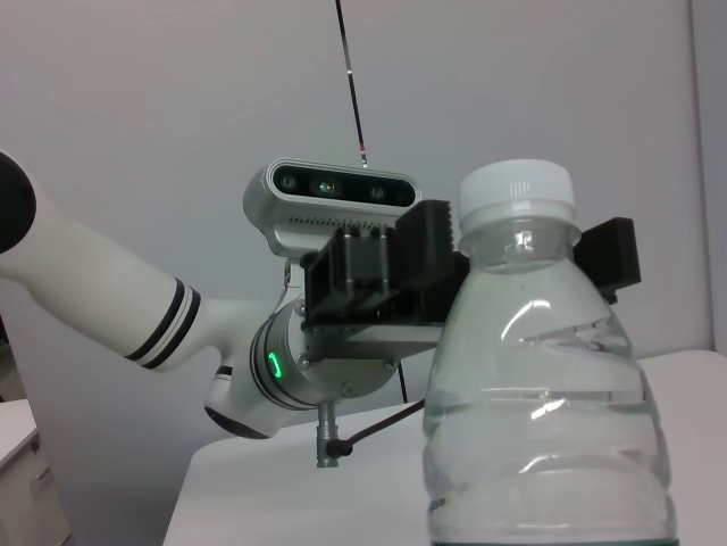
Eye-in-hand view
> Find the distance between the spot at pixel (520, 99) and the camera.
28.2 in.
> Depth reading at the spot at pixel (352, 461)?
26.4 in.
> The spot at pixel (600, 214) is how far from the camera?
29.7 in.
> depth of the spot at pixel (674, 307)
30.8 in.
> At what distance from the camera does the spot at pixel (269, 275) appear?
28.6 in.
